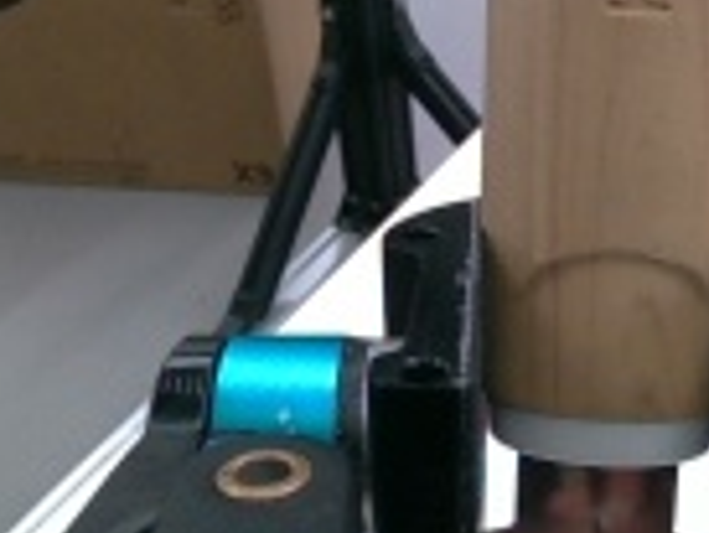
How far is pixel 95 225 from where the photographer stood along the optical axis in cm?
168.8

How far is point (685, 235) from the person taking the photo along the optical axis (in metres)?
0.084

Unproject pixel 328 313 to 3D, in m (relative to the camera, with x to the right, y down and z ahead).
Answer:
(-0.011, 0.024, 0.580)

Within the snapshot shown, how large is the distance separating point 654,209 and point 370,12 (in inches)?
53.03

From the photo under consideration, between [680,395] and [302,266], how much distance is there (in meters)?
1.482

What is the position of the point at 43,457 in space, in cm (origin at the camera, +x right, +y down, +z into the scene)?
(-35.1, 22.0, 135.5)

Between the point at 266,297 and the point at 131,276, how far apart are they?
0.257 m

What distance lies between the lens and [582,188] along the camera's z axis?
0.277 feet

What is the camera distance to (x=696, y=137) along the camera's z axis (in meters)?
0.083

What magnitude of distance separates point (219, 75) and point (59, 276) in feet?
1.161

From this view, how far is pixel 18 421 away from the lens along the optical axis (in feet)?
4.601

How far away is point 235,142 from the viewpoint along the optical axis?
64.91 inches

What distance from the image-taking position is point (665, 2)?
0.082m

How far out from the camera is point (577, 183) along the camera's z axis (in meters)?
0.084

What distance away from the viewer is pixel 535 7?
8.3 cm

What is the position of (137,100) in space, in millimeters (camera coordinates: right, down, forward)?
(-299, -235, 1634)
